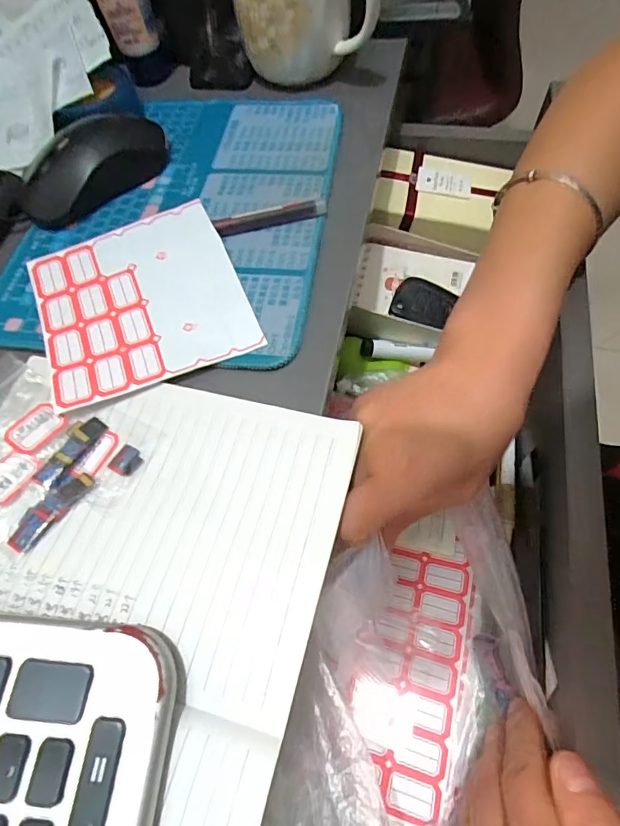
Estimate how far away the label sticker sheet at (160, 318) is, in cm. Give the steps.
Edges: (43, 344), (236, 272)
Physical span ≈ 12.3 cm
Apparent span = √((236 - 43)² + (344 - 272)²) = 206 px
Focal length ≈ 450 px
Depth = focal length × physical span / apparent span = 450 × 12.3 / 206 = 26.9 cm
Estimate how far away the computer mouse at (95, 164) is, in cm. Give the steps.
Edges: (22, 211), (163, 130)
Physical span ≈ 11.7 cm
Apparent span = √((163 - 22)² + (211 - 130)²) = 163 px
Depth = focal length × physical span / apparent span = 450 × 11.7 / 163 = 32.3 cm
